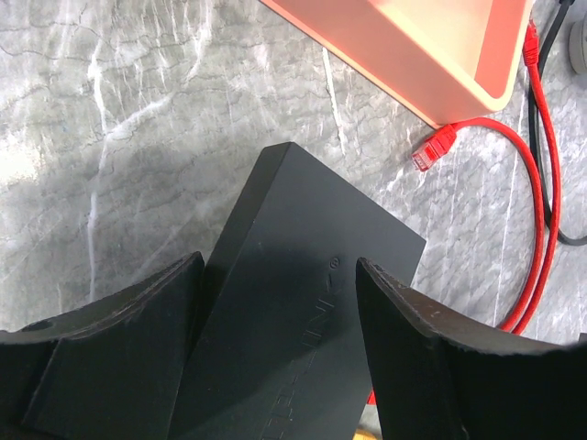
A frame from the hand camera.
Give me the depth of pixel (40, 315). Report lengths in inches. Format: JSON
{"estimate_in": 4.9}
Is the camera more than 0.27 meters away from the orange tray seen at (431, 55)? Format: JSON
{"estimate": false}
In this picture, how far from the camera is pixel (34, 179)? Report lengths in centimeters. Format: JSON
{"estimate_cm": 12.2}
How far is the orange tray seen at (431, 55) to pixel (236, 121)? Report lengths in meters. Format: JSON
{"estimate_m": 0.098}
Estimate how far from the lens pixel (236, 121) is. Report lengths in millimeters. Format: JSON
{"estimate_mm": 159}
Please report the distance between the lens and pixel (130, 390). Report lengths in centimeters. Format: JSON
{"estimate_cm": 8.7}
